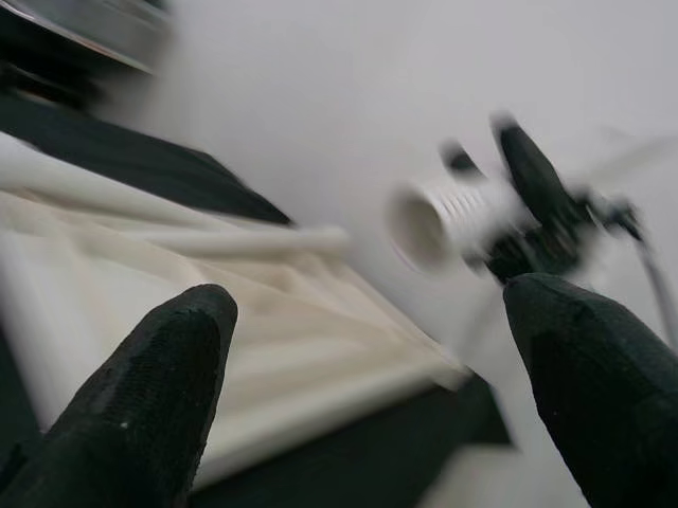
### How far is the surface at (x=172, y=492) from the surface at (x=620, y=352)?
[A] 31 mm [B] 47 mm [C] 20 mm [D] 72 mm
D

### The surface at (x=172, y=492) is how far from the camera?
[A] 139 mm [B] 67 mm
B

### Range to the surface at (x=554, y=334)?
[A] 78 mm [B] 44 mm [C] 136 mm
A

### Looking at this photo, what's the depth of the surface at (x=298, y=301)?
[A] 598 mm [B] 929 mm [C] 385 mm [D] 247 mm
A

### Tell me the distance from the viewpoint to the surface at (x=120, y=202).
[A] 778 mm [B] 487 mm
B

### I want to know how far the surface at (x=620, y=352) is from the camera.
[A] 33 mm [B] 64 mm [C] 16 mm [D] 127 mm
B

